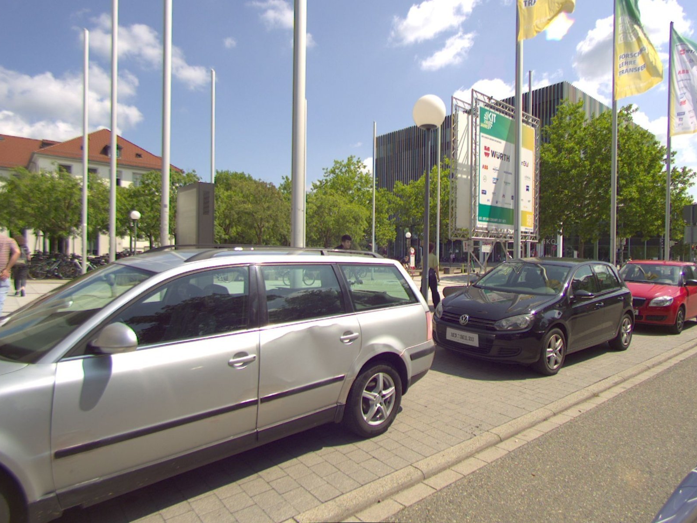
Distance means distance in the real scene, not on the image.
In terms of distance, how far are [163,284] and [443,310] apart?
4337 millimetres

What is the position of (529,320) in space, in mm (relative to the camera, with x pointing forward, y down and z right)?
(5443, 723, 2300)

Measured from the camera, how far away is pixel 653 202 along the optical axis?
1033 inches

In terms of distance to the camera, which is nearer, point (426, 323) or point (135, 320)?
point (135, 320)

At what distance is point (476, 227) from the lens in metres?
10.9

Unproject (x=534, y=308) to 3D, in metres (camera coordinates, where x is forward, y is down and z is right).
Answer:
(5.49, 0.58, 2.38)

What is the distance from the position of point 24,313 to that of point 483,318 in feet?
15.5

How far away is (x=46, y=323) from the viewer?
7.87m

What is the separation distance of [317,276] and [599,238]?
18.0 m

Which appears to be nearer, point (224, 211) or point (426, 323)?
point (426, 323)

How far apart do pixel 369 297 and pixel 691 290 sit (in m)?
8.97

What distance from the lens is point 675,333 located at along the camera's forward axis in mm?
8728

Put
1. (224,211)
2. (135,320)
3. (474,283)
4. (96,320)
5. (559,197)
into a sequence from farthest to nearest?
(559,197) > (224,211) > (474,283) > (135,320) > (96,320)

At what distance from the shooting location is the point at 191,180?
24.1m

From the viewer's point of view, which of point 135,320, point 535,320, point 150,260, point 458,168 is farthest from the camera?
point 458,168

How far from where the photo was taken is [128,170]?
5292 centimetres

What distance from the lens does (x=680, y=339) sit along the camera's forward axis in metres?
8.21

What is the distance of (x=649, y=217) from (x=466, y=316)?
26310 millimetres

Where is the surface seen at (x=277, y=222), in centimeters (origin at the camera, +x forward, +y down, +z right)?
(2724, -232, -445)

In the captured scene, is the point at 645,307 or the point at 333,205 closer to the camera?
the point at 645,307

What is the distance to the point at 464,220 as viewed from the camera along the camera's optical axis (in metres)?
11.5

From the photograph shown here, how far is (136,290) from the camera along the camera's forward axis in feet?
8.00

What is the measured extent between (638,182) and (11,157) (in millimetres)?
69954
